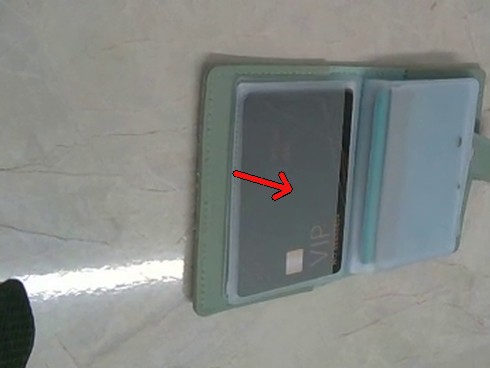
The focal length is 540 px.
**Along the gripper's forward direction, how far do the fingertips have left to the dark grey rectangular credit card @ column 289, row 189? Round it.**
That'd be 12 centimeters.

